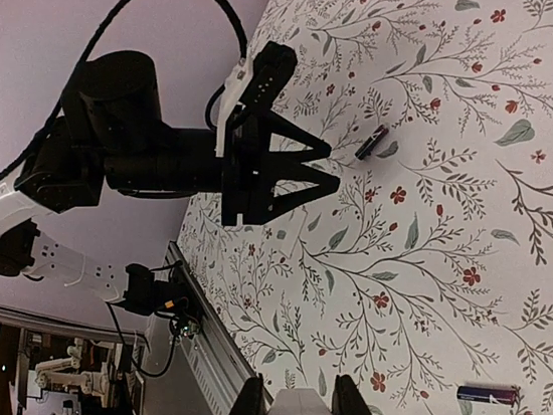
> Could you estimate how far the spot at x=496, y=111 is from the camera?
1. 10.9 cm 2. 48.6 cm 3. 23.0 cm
3
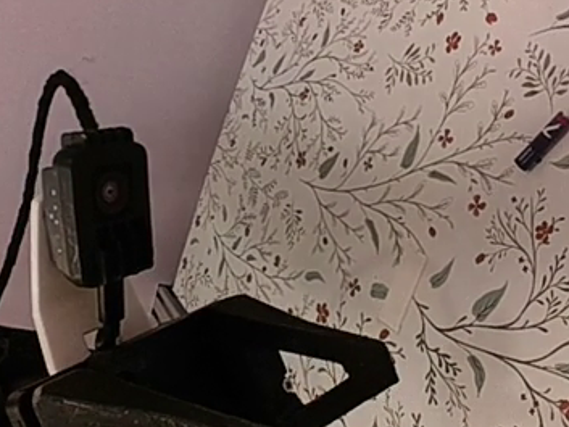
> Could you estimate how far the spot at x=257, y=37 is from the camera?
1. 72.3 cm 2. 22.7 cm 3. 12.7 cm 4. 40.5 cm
1
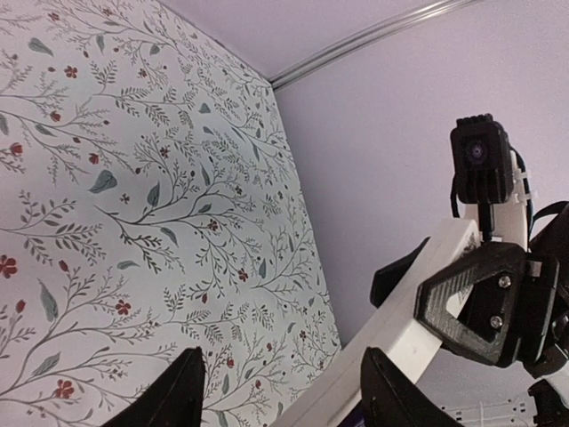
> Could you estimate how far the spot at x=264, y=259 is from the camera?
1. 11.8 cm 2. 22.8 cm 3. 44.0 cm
3
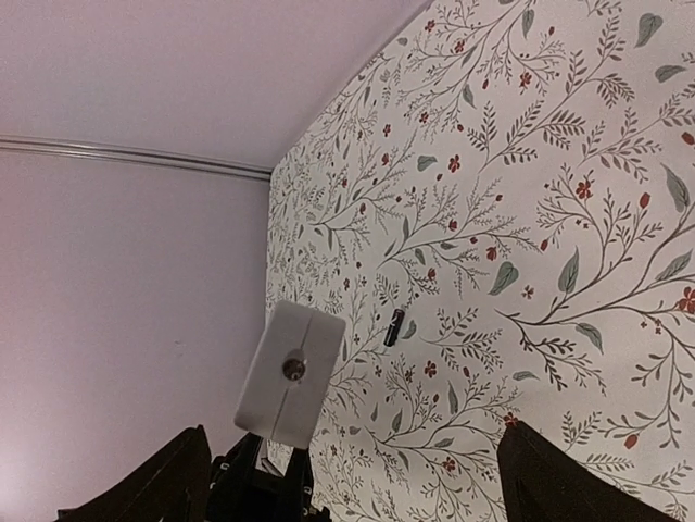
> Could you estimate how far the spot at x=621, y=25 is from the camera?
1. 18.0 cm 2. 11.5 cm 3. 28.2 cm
1
